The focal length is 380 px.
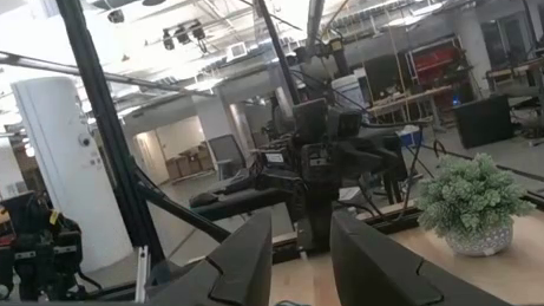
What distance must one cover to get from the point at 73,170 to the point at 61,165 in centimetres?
11.3

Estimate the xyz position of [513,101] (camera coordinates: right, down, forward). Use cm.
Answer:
(277.9, -59.6, 445.2)

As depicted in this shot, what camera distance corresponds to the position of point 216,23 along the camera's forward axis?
491.9cm

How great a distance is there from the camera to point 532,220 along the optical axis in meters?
0.62

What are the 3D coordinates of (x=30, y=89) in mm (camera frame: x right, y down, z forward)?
(-2273, -598, 3555)

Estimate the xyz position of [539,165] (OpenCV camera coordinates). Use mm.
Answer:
(2418, 118, 3489)

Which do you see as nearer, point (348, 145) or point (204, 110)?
point (348, 145)

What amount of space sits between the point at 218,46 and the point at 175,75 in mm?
665

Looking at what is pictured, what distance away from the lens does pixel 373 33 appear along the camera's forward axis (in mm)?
4675

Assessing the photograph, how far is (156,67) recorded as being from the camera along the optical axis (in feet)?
15.83

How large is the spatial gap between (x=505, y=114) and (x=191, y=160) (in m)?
3.78

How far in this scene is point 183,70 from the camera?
16.010 ft

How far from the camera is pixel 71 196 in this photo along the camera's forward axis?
3626 mm

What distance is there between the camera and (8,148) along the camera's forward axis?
448.0 centimetres

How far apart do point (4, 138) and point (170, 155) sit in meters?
1.94

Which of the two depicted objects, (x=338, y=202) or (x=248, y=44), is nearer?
(x=338, y=202)

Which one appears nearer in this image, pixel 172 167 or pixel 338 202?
pixel 338 202

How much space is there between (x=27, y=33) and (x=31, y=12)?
0.688 ft

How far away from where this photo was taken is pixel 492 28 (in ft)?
14.83

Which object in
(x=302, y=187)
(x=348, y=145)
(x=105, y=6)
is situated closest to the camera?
(x=348, y=145)

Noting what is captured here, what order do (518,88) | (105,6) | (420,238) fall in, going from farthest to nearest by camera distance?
(518,88)
(105,6)
(420,238)

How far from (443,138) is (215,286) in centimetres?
505.6

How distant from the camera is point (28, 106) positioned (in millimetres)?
3533
